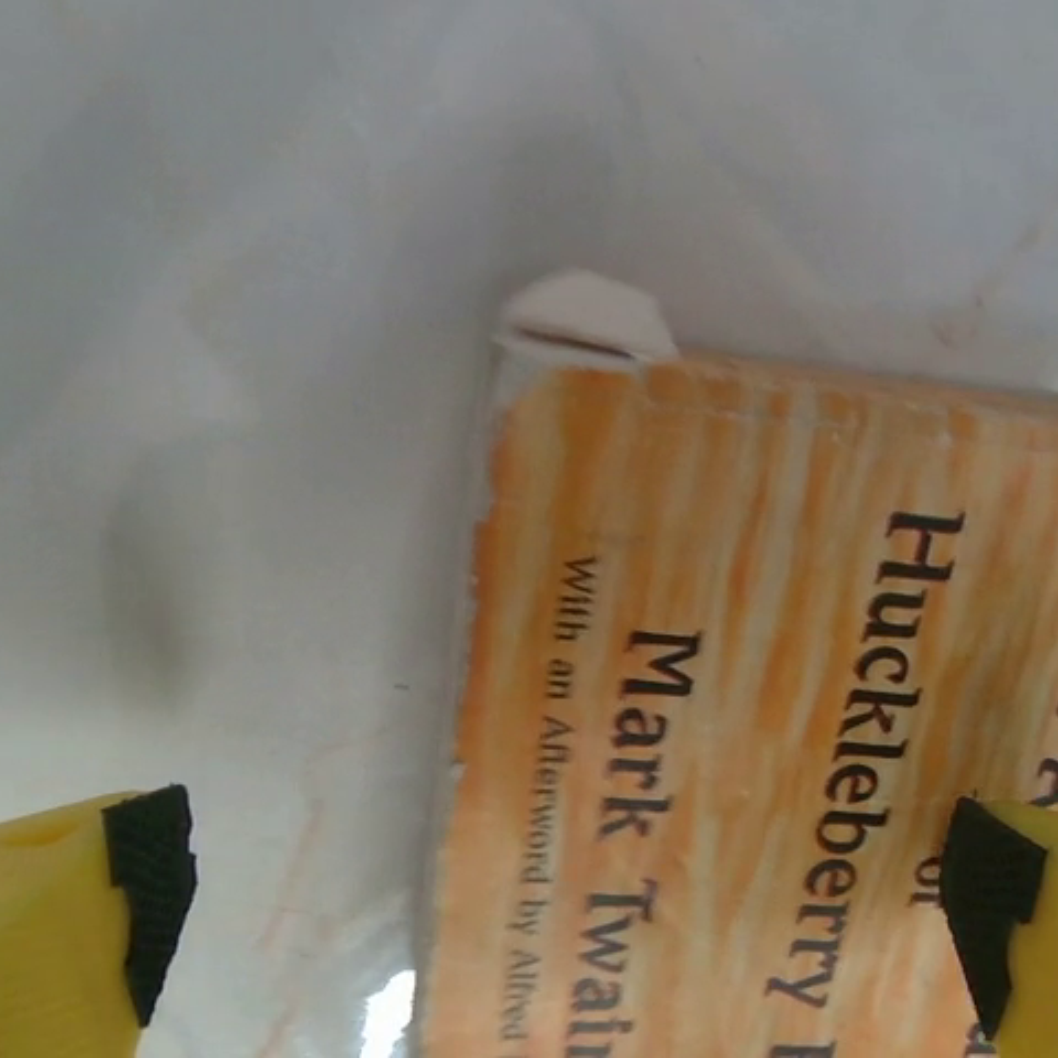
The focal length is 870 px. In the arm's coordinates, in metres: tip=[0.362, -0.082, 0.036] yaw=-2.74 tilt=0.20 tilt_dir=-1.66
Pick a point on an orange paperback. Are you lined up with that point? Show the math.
Orange paperback: at (781, 706)
Going straight down, the gripper lands at: (568, 838)
Error right in the image ≈ 0.021 m
Error up in the image ≈ 0.016 m
Image right, in the arm's axes = (cos(yaw), sin(yaw)) = (cos(-2.74), sin(-2.74)) = (-0.920, -0.391)
Image up, in the arm's axes = (-sin(yaw), cos(yaw)) = (0.391, -0.920)
Move = error right · image right + error up · image up = 0.021 · (-0.920, -0.391) + 0.016 · (0.391, -0.920) = (-0.013, -0.023) m
Target = tip + move = (0.362, -0.082) + (-0.013, -0.023) = (0.349, -0.105) m
Length of the move = √((-0.013)² + (-0.023)²) = 0.026 m
Lined up (within 0.02 m)? 0.026 ≥ 0.02, so no
